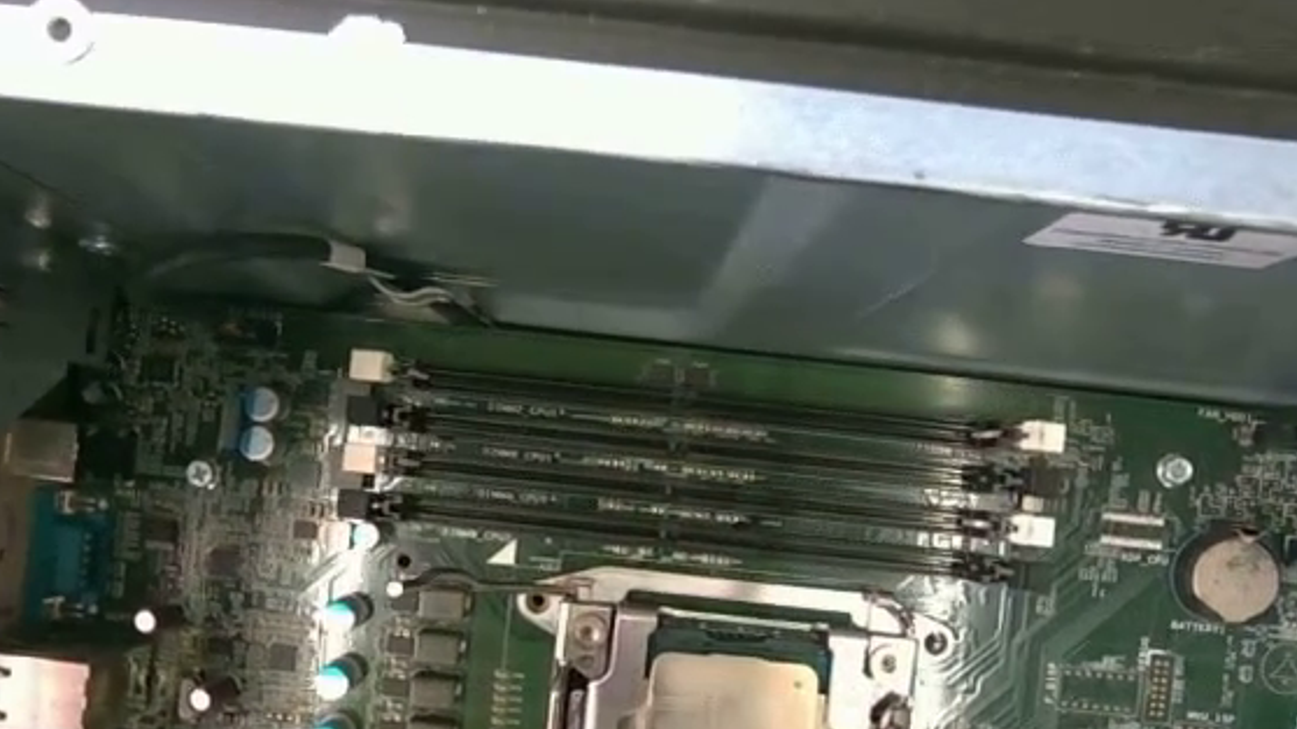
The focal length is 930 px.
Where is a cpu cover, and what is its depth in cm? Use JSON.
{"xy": [578, 716], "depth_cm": 21.2}
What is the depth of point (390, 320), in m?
0.216
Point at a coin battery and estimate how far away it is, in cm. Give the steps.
Location: (1235, 576)
Endpoints: (1178, 560), (1279, 586)
Apparent span = sqrt((1279 - 1178)**2 + (586 - 560)**2) = 104 px
Real span ~ 2.3 cm
Distance from the camera = focal length * real span / apparent span = 930 * 2.3 / 104 = 20.6 cm
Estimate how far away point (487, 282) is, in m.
0.189
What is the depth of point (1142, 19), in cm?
6.6
